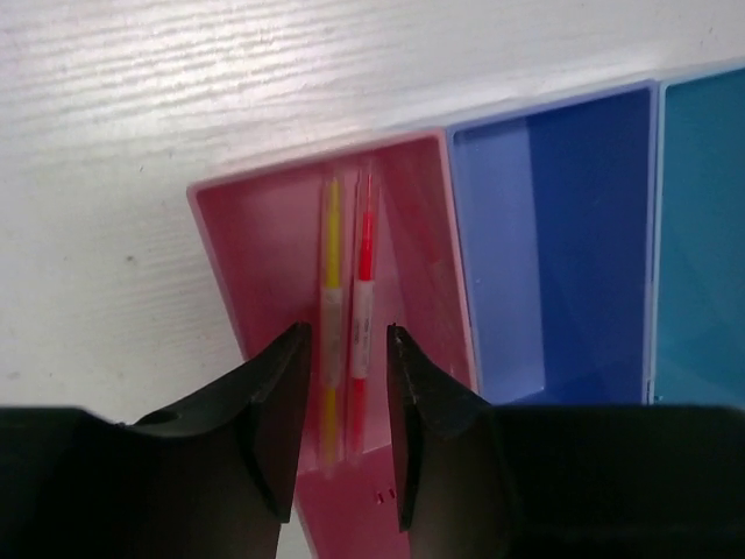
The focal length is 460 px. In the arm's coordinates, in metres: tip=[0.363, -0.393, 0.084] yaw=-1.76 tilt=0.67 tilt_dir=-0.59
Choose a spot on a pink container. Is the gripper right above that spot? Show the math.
Pink container: pixel (233, 269)
Spot straight below the gripper: (313, 286)
Offset right in the picture ≈ -0.034 m
Offset up in the picture ≈ 0.010 m
Picture right, in the arm's axes = (cos(yaw), sin(yaw)) = (cos(-1.76), sin(-1.76)) = (-0.188, -0.982)
Picture up, in the arm's axes = (-sin(yaw), cos(yaw)) = (0.982, -0.188)
Move = offset right × picture right + offset up × picture up = -0.034 × (-0.188, -0.982) + 0.010 × (0.982, -0.188) = (0.016, 0.032) m
Target = tip + move = (0.363, -0.393) + (0.016, 0.032) = (0.379, -0.361) m
Distance to move = √(0.016² + 0.032²) = 0.036 m
Lined up (within 0.02 m)? 0.036 ≥ 0.02, so no
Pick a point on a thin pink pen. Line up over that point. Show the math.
Thin pink pen: pixel (366, 262)
Spot straight below the gripper: (313, 286)
Offset right in the picture ≈ 0.022 m
Offset up in the picture ≈ 0.010 m
Picture right, in the arm's axes = (cos(yaw), sin(yaw)) = (cos(-1.76), sin(-1.76)) = (-0.188, -0.982)
Picture up, in the arm's axes = (-sin(yaw), cos(yaw)) = (0.982, -0.188)
Move = offset right × picture right + offset up × picture up = 0.022 × (-0.188, -0.982) + 0.010 × (0.982, -0.188) = (0.006, -0.023) m
Target = tip + move = (0.363, -0.393) + (0.006, -0.023) = (0.369, -0.416) m
Distance to move = √(0.006² + (-0.023)²) = 0.024 m
Lined up to begin with (within 0.02 m)? 0.024 ≥ 0.02, so no
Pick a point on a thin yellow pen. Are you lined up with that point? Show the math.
Thin yellow pen: pixel (333, 269)
Spot straight below the gripper: (313, 286)
Offset right in the picture ≈ 0.008 m
Offset up in the picture ≈ 0.008 m
Picture right, in the arm's axes = (cos(yaw), sin(yaw)) = (cos(-1.76), sin(-1.76)) = (-0.188, -0.982)
Picture up, in the arm's axes = (-sin(yaw), cos(yaw)) = (0.982, -0.188)
Move = offset right × picture right + offset up × picture up = 0.008 × (-0.188, -0.982) + 0.008 × (0.982, -0.188) = (0.006, -0.009) m
Target = tip + move = (0.363, -0.393) + (0.006, -0.009) = (0.369, -0.402) m
Distance to move = √(0.006² + (-0.009)²) = 0.011 m
Lined up (within 0.02 m)? 0.011 < 0.02, so yes
